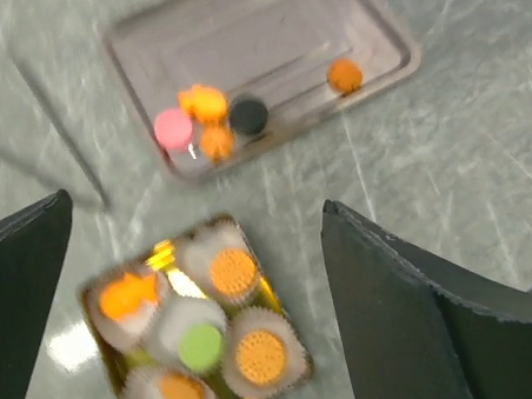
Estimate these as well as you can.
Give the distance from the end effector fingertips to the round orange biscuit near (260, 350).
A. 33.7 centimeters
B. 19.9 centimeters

A. 33.7 centimeters

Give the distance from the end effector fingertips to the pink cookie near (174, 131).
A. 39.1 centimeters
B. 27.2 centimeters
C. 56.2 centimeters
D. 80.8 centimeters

A. 39.1 centimeters

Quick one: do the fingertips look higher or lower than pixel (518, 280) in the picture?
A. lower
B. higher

B. higher

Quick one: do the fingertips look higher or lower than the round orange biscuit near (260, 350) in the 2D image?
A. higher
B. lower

A. higher

